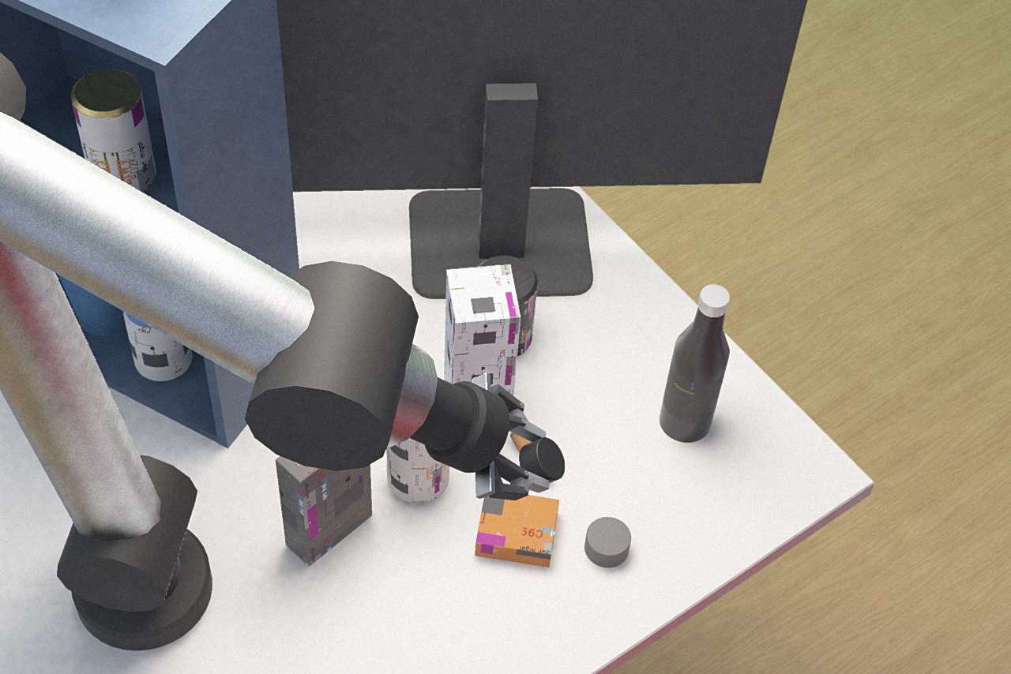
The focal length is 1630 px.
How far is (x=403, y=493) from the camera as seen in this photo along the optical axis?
1.766 m

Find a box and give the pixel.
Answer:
[481,325]

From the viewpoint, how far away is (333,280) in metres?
1.210

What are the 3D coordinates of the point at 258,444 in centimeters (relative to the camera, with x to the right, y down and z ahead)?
(-27.6, 12.0, 181.9)

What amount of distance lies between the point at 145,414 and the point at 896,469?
1.570 m

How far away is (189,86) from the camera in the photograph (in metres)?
1.398

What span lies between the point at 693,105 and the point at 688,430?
36.6cm

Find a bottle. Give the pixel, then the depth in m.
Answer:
(697, 370), 1.737 m

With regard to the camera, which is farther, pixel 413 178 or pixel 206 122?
pixel 413 178

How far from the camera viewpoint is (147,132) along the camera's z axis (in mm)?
1598

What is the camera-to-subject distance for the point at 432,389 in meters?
1.246

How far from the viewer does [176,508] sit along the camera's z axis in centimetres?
159.5

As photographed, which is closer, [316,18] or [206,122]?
[206,122]

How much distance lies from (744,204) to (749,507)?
1.590 m

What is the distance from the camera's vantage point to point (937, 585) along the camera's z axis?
2.797 metres

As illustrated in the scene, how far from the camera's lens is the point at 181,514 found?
1.601 meters

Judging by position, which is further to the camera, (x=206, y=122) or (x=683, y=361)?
(x=683, y=361)

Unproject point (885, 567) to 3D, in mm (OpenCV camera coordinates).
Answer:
(657, 399, 2813)

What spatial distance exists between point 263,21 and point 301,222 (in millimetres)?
568
